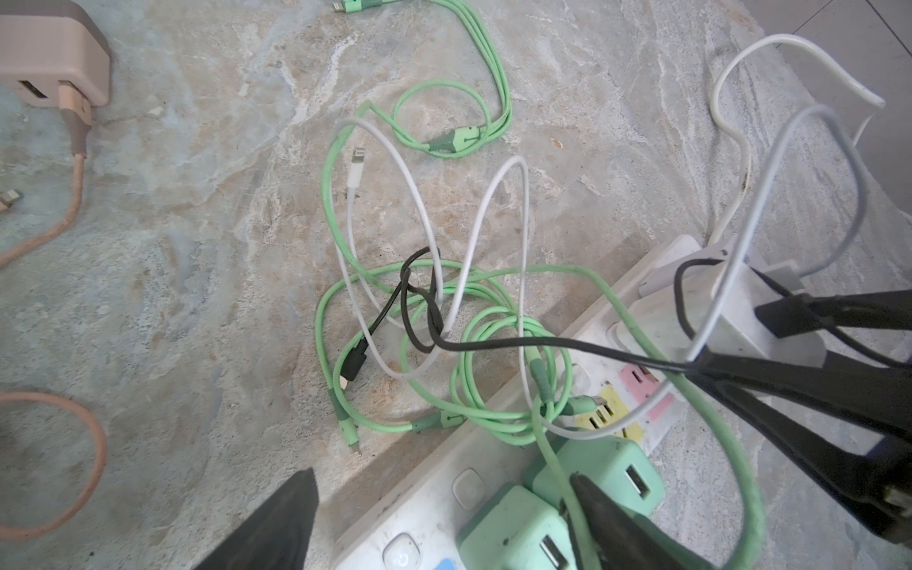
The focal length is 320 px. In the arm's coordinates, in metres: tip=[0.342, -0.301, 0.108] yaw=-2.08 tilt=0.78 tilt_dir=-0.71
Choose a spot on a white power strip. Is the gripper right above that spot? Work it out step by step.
White power strip: pixel (416, 521)
Where the gripper would land: (404, 446)
Offset right in the image ≈ 0.003 m
Offset up in the image ≈ -0.028 m
Image right, in the arm's axes = (cos(yaw), sin(yaw)) = (cos(-2.08), sin(-2.08)) = (-0.487, -0.873)
Image up, in the arm's axes = (-sin(yaw), cos(yaw)) = (0.873, -0.487)
Move = offset right * image right + offset up * image up = 0.003 * (-0.487, -0.873) + (-0.028) * (0.873, -0.487) = (-0.026, 0.011) m
Target = tip + move = (0.342, -0.301) + (-0.026, 0.011) = (0.316, -0.290) m
Length of the move = sqrt((-0.026)^2 + 0.011^2) = 0.028 m
Lined up (within 0.02 m)? 0.028 >= 0.02, so no
